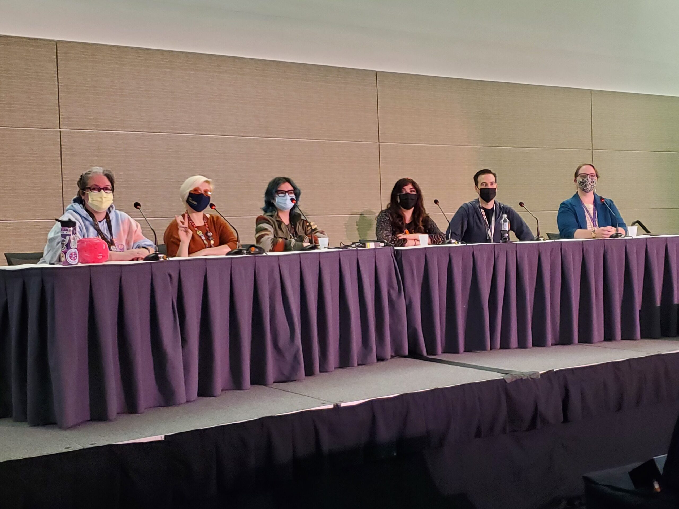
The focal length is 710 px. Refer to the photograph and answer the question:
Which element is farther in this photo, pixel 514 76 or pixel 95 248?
pixel 514 76

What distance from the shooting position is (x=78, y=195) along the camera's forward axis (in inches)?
119

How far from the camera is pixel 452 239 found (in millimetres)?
3695

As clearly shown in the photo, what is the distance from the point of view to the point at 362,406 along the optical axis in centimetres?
237

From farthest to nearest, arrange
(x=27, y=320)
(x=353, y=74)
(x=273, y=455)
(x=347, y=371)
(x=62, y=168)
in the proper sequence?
(x=353, y=74) > (x=62, y=168) > (x=347, y=371) > (x=27, y=320) > (x=273, y=455)

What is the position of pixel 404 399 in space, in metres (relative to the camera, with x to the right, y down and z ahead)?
(0.22, 0.50, 2.41)

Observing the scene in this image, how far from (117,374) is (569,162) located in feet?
14.5

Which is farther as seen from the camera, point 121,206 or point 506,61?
point 506,61

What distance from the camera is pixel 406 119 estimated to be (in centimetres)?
511

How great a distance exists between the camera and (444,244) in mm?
3324

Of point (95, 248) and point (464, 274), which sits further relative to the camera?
point (464, 274)

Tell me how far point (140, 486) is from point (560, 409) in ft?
4.70

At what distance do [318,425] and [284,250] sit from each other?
1096mm

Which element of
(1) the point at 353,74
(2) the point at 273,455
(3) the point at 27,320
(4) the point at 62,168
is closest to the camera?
(2) the point at 273,455

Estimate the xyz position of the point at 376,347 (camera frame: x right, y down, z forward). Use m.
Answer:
(0.16, 0.41, 3.07)

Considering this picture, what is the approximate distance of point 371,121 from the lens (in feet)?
16.3

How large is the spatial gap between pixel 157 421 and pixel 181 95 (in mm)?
2538

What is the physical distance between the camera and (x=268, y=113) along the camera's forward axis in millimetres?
4605

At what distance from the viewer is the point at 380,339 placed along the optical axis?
3.06 m

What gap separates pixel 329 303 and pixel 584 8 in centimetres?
375

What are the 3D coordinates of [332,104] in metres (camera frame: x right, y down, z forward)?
(-0.05, -1.03, 4.84)

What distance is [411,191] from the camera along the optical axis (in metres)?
3.72

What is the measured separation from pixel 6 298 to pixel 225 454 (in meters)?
0.99
